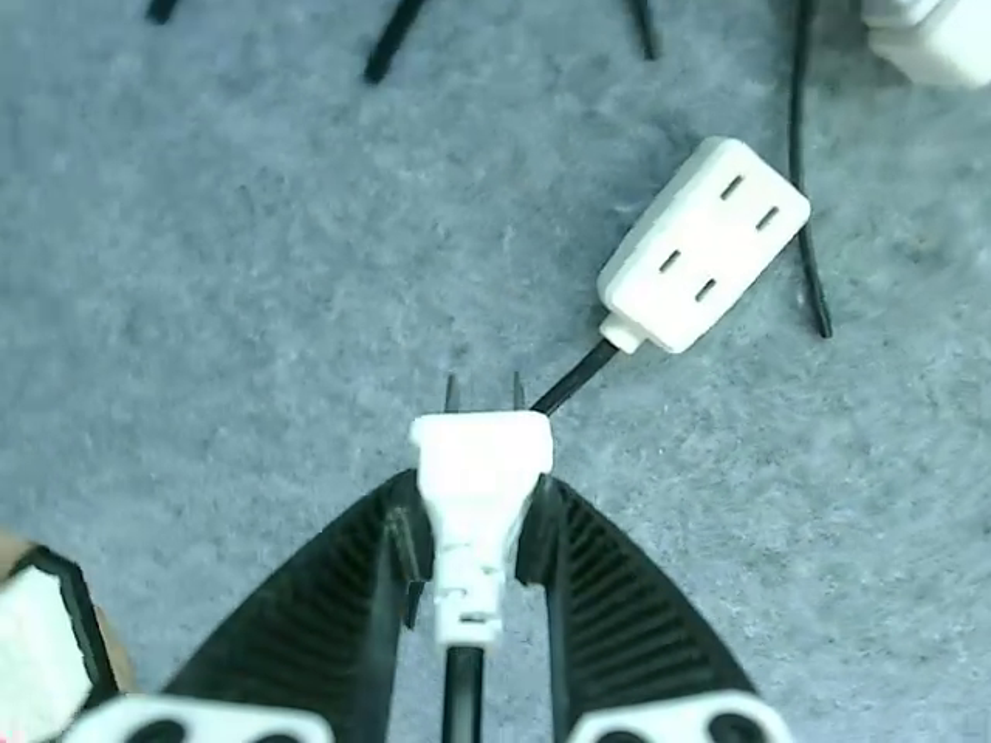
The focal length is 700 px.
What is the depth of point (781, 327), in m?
0.20
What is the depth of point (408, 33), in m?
0.17
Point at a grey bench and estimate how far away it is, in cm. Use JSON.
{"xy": [233, 279], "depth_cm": 19.3}
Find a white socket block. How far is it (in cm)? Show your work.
Location: (705, 245)
Edge pixels: (613, 342), (769, 166)
Size in pixels = sqrt((769 - 613)^2 + (342 - 166)^2) = 235 px
True size: about 5.5 cm
Distance = focal length * true size / size in pixels = 700 * 5.5 / 235 = 16.4 cm
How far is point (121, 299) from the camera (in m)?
0.20
